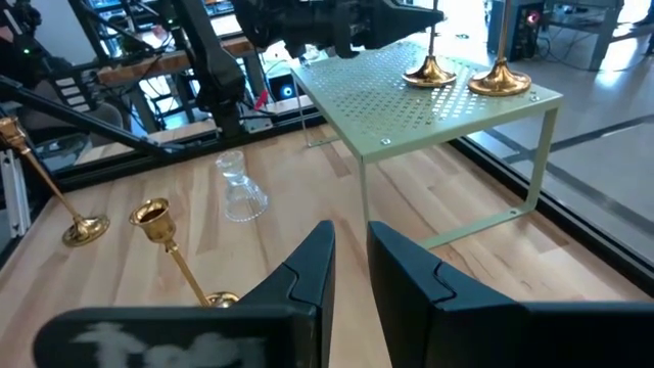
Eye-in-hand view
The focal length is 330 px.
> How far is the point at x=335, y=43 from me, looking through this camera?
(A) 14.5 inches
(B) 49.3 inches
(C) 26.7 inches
A
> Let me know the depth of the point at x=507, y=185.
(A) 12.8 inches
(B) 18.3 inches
B
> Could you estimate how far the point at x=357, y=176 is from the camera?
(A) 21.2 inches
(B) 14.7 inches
A
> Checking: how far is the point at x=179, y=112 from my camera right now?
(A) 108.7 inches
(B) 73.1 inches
A
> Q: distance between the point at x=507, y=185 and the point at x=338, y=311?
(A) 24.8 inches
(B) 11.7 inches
B
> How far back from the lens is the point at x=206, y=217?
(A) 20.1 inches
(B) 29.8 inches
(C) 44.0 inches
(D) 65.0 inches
A
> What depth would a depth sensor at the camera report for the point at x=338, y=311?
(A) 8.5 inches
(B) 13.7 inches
B
